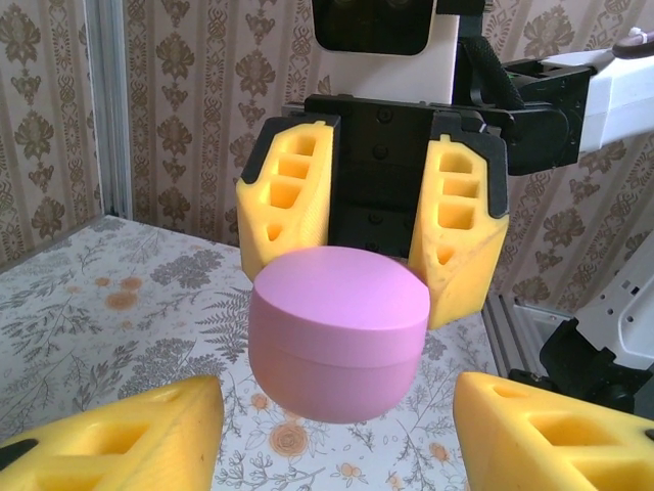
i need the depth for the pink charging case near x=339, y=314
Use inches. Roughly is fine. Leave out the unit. 3
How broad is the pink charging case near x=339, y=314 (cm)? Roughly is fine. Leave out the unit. 4
